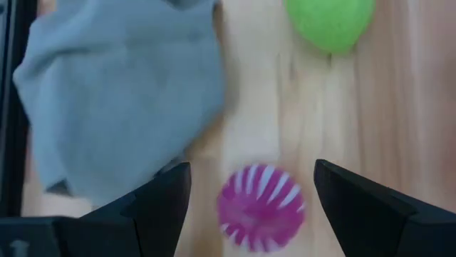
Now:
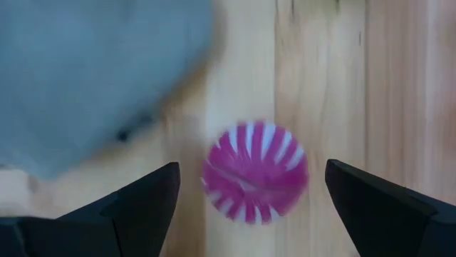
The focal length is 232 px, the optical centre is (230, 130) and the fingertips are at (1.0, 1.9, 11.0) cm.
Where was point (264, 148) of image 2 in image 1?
[263, 186]
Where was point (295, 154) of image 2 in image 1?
[290, 193]
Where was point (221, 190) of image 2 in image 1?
[229, 222]
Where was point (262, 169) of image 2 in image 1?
[261, 205]
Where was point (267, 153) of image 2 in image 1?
[265, 191]
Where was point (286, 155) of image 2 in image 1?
[280, 194]
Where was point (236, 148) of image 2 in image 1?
[241, 185]
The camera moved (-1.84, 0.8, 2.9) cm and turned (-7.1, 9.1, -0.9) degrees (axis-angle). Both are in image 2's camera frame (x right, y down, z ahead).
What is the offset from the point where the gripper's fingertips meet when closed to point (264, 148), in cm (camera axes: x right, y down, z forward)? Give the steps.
In image 1: (263, 186)
Lens distortion: small
Corrected for the turn = (263, 186) rotated by (7.1, -9.1, 0.9) degrees = (225, 156)
Disparity in x = 225 - 264 = -39 px
Pixels from centre = 225 - 230 = -5 px
Depth = (focal length * move right - pixels from centre * move ahead) / disparity = (232 * (-1.84) - (-5) * 2.9) / (-39) = (-426.88 - (-14.5)) / (-39) = -412.38 / (-39) = 10.6 cm
Right of the camera = (x - centre x) * depth / focal length = (264 - 230) * 10.6 / 232 = 1.6 cm
Down from the camera = (y - centre y) * depth / focal length = (148 - 130) * 10.6 / 232 = 0.8 cm
Offset = (right, down, depth) - fingertips = (1.6, 0.8, 10.6) - (1.0, 1.9, 11.0) = (0.6, -1.1, -0.4) cm
If I closed now, would that point be between the fingertips? maybe
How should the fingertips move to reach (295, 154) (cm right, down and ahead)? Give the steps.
In image 1: (290, 193)
Lens distortion: small
Corrected for the turn = (290, 193) rotated by (7.1, -9.1, 0.9) degrees = (250, 162)
Disparity in x = 250 - 295 = -45 px
Pixels from centre = 250 - 230 = 20 px
Depth = (focal length * move right - pixels from centre * move ahead) / disparity = (232 * (-1.84) - 20 * 2.9) / (-45) = (-426.88 - 58) / (-45) = -484.88 / (-45) = 10.8 cm
Right of the camera = (x - centre x) * depth / focal length = (295 - 230) * 10.8 / 232 = 3.0 cm
Down from the camera = (y - centre y) * depth / focal length = (154 - 130) * 10.8 / 232 = 1.1 cm
Offset = (right, down, depth) - fingertips = (3.0, 1.1, 10.8) - (1.0, 1.9, 11.0) = (2.0, -0.8, -0.2) cm
If I closed now, would that point be between the fingertips? maybe
